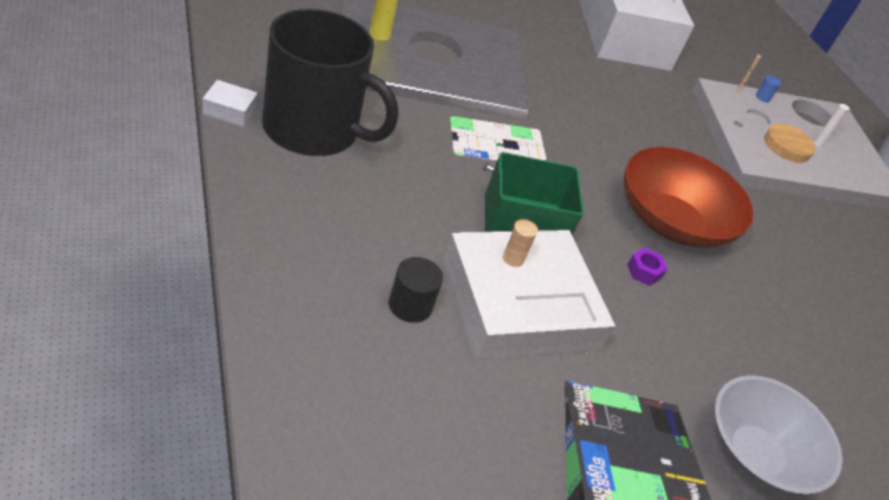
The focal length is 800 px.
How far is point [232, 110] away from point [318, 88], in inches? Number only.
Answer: 3
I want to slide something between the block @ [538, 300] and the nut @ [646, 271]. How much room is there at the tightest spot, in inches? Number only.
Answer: 2
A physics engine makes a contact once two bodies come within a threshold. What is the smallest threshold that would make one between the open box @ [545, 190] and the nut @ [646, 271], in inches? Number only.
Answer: 2
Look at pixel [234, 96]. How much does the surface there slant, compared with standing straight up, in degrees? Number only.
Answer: 90
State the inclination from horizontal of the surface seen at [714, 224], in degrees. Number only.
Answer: 32
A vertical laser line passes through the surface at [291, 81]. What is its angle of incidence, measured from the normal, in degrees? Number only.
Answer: 90
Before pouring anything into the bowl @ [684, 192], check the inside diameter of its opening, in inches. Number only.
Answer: 4
